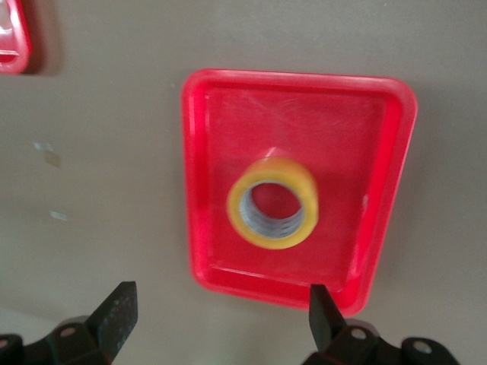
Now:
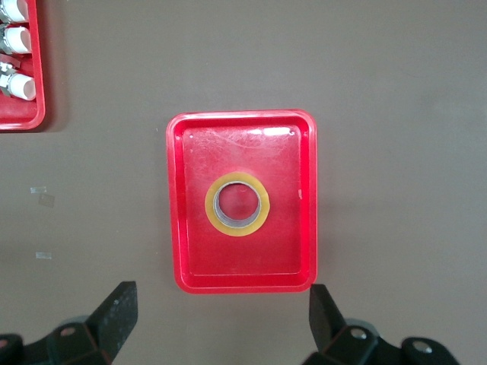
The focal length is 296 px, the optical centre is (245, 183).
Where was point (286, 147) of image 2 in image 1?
[359, 131]
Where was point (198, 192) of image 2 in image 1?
[224, 177]
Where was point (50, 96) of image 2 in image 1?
[35, 23]
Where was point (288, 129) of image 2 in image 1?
[367, 104]
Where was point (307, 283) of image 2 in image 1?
[352, 308]
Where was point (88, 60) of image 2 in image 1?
out of view
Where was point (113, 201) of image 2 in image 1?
[123, 171]
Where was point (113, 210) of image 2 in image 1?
[124, 181]
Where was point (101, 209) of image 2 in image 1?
[110, 178]
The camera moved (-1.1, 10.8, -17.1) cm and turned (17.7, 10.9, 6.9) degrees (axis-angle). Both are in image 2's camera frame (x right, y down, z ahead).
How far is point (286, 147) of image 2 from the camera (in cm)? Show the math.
In image 1: (359, 131)
Lens distortion: small
Corrected for the turn = (359, 131) rotated by (-17.7, -10.9, -6.9) degrees = (296, 214)
Parallax in y = 214 - 147 = 67 px
Pixels from centre = 214 - 183 = 31 px
Depth = (focal length * move down - pixels from centre * move ahead) / parallax = (296 * 10.8 - 31 * (-17.1)) / 67 = (3196.8 - (-530.1)) / 67 = 3726.9 / 67 = 55.6 cm
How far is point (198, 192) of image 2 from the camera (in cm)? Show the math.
In image 1: (224, 177)
Lens distortion: small
Corrected for the turn = (224, 177) rotated by (-17.7, -10.9, -6.9) degrees = (169, 279)
Parallax in y = 279 - 192 = 87 px
Pixels from centre = 279 - 183 = 96 px
Depth = (focal length * move down - pixels from centre * move ahead) / parallax = (296 * 10.8 - 96 * (-17.1)) / 87 = (3196.8 - (-1641.6)) / 87 = 4838.4 / 87 = 55.6 cm
